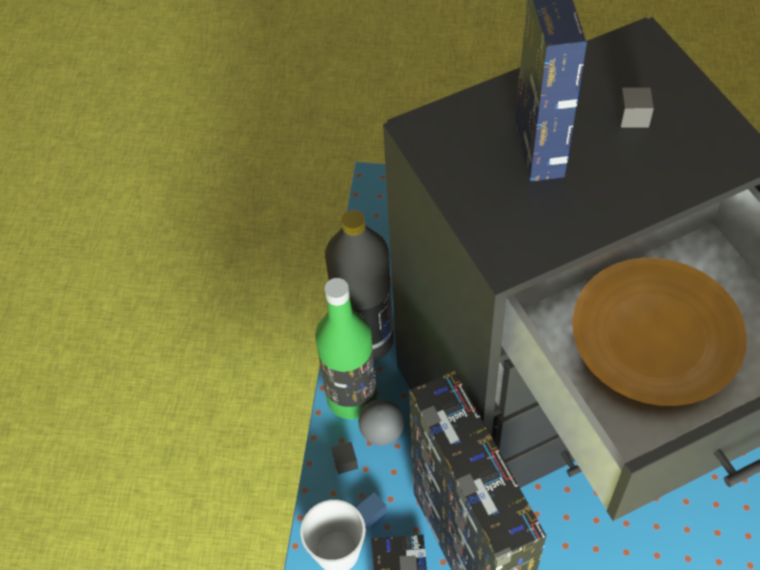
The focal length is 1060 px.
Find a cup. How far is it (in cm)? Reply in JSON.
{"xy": [333, 534], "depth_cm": 147.4}
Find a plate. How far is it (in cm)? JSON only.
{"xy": [659, 332], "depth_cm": 114.6}
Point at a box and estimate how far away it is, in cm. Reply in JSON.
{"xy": [549, 85], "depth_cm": 98.5}
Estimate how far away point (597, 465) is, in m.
1.02
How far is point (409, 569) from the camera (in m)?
1.42
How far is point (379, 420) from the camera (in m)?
1.50
